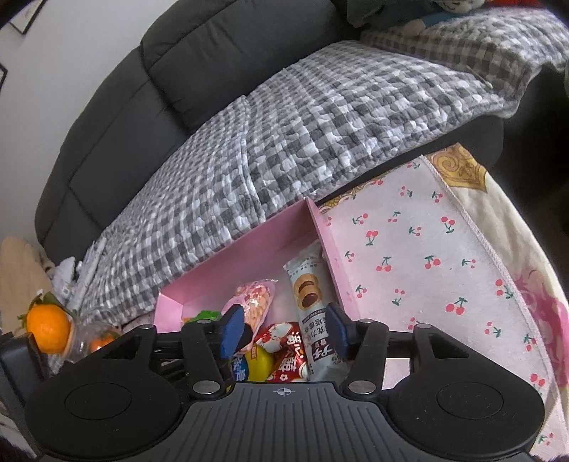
Prompt: Which is farther away in this picture, the spot at [222, 296] or the spot at [360, 298]?
Response: the spot at [222, 296]

Prompt: How far does the spot at [155, 400] sit from the spot at [419, 105]?
Response: ~12.7 in

Prompt: Checking: how far is the spot at [491, 124] from my camera right now?
Response: ~8.7 in

Prompt: Estimate the camera's range to the spot at [129, 251].
Response: ~17.1 in

